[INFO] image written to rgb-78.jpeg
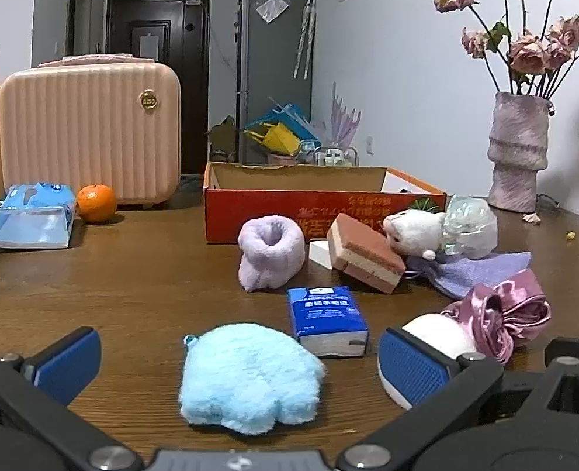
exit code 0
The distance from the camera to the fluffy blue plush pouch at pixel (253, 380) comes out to 24 cm.
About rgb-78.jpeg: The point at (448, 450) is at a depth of 6 cm.
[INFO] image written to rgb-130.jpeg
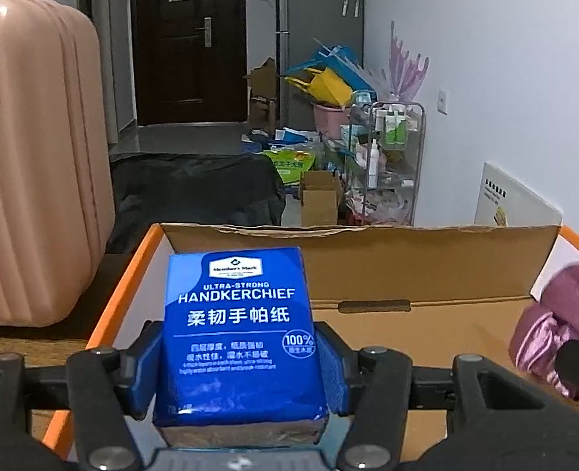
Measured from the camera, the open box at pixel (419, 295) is 33 cm away.
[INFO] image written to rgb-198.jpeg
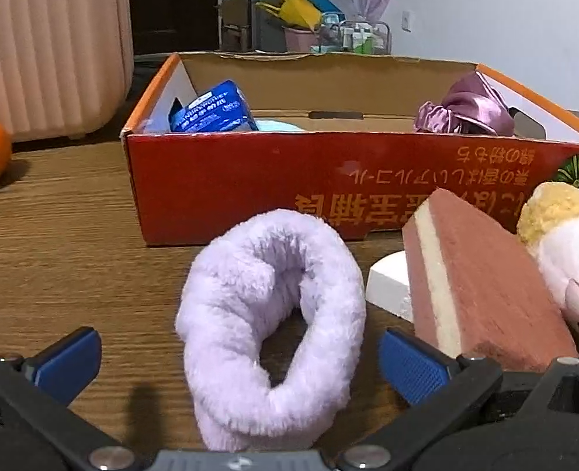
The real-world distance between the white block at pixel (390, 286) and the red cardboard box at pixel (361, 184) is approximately 6 cm.
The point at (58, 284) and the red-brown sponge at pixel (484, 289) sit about 21 cm from each other.
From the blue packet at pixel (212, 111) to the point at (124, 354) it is 17 cm.
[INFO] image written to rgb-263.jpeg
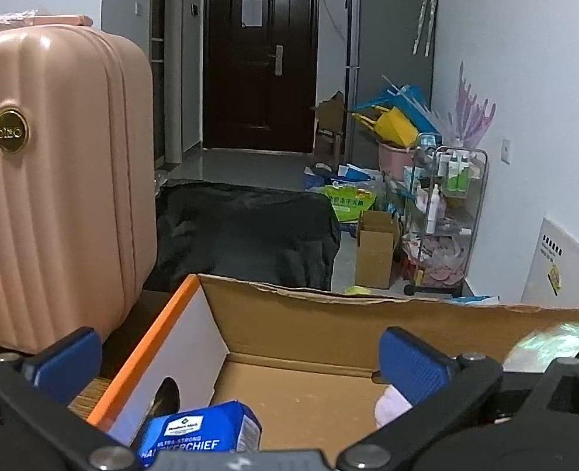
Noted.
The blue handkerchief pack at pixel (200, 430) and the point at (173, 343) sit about 7 cm from each other.
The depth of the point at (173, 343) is 24 cm.
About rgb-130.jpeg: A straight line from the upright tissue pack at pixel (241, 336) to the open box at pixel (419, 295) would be 23 cm long.
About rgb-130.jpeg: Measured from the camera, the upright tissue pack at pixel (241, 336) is 14 cm away.
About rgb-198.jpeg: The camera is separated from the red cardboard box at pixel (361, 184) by 24 cm.
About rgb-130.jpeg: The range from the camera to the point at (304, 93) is 264 cm.
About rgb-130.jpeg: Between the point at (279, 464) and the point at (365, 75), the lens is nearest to the point at (279, 464).
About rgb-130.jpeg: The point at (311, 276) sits 32 cm from the camera.
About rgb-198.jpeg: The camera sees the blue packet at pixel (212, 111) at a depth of 28 cm.
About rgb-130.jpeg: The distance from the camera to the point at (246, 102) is 443 cm.
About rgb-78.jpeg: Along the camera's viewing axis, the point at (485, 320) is 29 cm out.
